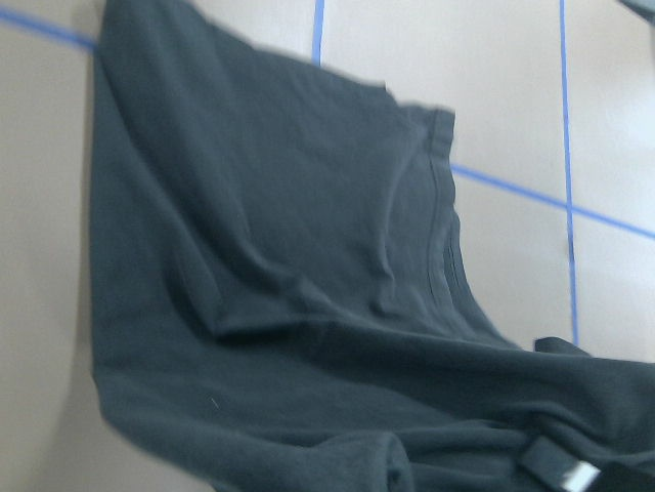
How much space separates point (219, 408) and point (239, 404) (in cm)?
1.6

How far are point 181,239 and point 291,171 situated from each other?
4.84 inches

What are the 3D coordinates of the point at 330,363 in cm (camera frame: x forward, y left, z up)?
(39.4, -0.2, -9.5)

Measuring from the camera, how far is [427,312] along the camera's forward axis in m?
0.486

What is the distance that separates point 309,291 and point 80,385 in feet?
0.616

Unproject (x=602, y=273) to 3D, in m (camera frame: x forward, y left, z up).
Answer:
(0.649, -0.375, -0.033)

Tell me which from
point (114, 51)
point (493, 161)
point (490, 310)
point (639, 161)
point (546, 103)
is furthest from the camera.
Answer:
point (639, 161)

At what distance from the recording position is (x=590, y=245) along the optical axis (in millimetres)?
648

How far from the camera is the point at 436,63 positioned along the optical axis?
0.567 meters

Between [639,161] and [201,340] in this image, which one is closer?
[201,340]

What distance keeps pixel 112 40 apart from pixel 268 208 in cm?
18.5

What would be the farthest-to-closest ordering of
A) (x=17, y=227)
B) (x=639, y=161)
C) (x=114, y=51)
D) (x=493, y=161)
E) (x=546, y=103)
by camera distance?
(x=639, y=161)
(x=546, y=103)
(x=493, y=161)
(x=114, y=51)
(x=17, y=227)

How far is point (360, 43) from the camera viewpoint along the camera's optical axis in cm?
51.4

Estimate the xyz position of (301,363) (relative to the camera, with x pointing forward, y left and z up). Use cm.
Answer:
(39.1, 2.2, -9.4)

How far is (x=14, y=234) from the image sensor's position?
13.07 inches

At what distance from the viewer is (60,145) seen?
14.05 inches

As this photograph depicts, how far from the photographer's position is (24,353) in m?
0.323

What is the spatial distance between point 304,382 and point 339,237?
0.462ft

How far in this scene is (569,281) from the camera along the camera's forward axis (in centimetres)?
61.4

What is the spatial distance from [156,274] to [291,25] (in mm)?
282

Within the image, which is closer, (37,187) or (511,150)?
(37,187)

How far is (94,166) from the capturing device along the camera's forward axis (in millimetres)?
363

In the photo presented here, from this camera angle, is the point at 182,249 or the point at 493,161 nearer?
the point at 182,249
